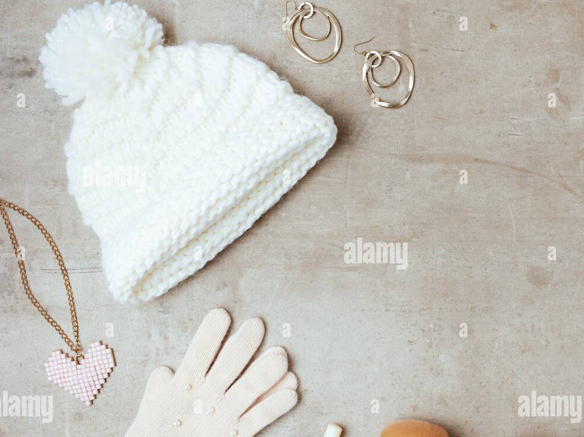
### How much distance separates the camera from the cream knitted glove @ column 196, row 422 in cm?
approximately 58.2 cm

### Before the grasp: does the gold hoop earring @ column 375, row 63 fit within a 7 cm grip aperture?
yes

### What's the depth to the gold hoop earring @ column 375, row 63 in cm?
approximately 60.3 cm

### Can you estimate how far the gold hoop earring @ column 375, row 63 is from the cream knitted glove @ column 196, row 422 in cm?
approximately 35.2 cm

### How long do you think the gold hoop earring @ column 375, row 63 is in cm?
approximately 6.6 cm

